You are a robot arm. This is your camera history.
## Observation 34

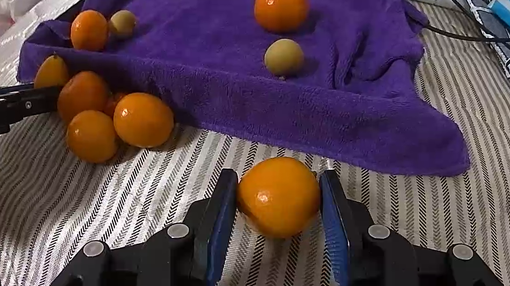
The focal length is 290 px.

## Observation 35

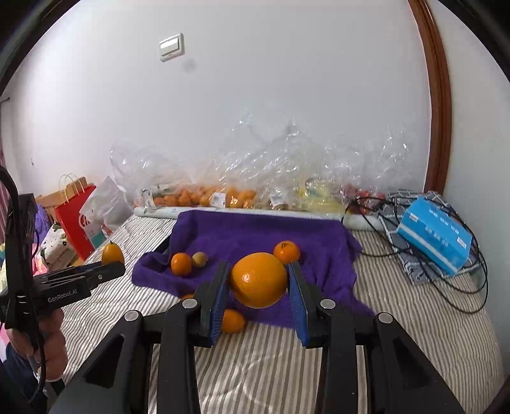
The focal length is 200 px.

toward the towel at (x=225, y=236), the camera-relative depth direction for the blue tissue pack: farther
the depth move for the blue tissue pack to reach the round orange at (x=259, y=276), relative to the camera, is closer
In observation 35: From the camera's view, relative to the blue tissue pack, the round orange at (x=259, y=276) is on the left.
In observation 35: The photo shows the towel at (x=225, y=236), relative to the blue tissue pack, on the left.
